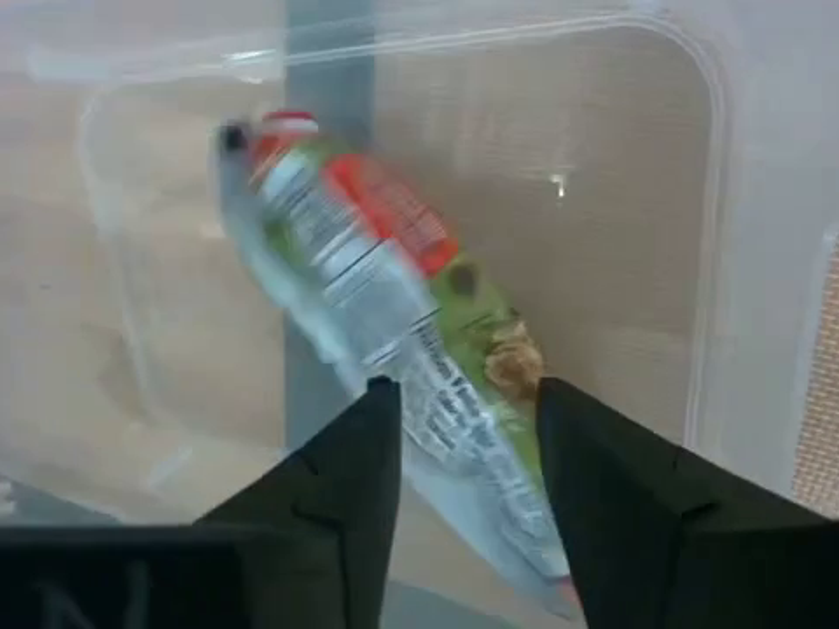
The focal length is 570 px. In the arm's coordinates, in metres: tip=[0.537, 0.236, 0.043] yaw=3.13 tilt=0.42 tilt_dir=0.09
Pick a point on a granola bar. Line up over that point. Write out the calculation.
Granola bar: at (387, 332)
Going straight down, the gripper lands at: (505, 371)
Error right in the image ≈ -0.026 m
Error up in the image ≈ 0.007 m
Image right, in the arm's axes = (cos(yaw), sin(yaw)) = (cos(3.13), sin(3.13)) = (-1.000, 0.012)
Image up, in the arm's axes = (-sin(yaw), cos(yaw)) = (-0.012, -1.000)
Move = error right × image right + error up × image up = -0.026 × (-1.000, 0.012) + 0.007 × (-0.012, -1.000) = (0.026, -0.007) m
Target = tip + move = (0.537, 0.236) + (0.026, -0.007) = (0.563, 0.229) m
Distance to move = √(0.026² + (-0.007)²) = 0.027 m
Lined up to begin with (within 0.02 m)? 0.027 ≥ 0.02, so no
